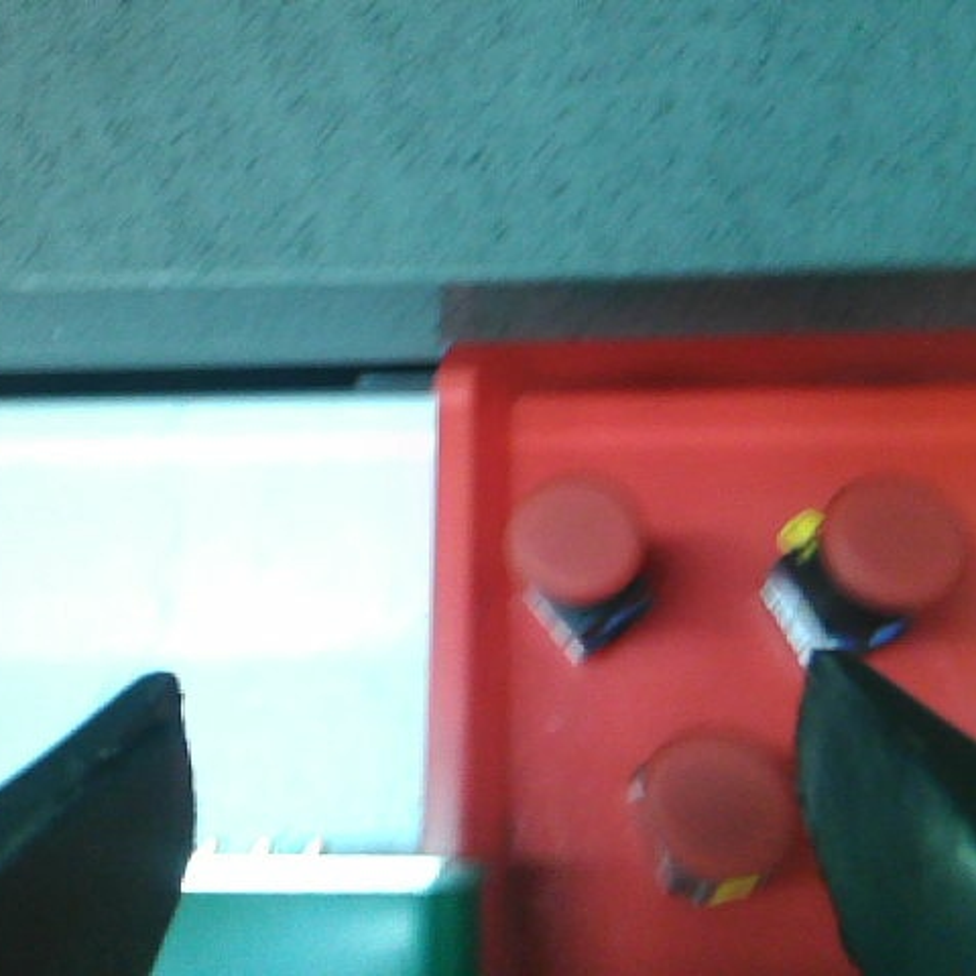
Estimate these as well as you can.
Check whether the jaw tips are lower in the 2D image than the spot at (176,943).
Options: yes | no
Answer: no
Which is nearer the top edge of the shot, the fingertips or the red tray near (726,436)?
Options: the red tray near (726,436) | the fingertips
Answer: the red tray near (726,436)
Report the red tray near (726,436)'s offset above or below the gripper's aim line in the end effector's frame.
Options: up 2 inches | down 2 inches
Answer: down 2 inches
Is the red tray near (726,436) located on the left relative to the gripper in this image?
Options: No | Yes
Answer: No
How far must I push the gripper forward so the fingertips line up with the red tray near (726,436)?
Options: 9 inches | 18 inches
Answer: 9 inches
